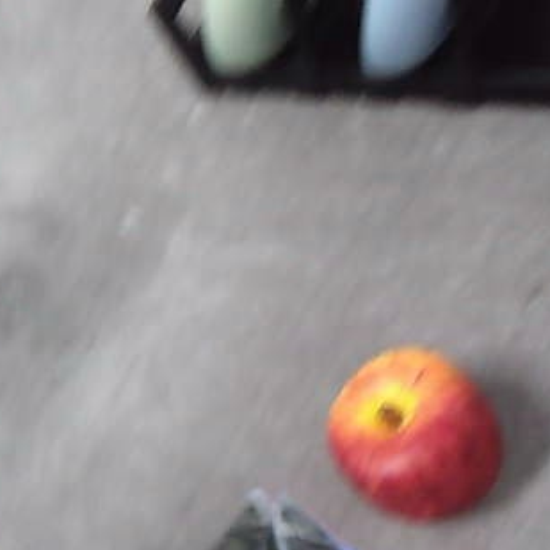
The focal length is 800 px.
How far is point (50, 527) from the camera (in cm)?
46.2
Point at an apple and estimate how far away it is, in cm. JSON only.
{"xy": [417, 431], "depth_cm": 32.2}
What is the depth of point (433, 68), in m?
0.48
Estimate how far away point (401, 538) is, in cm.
37.1
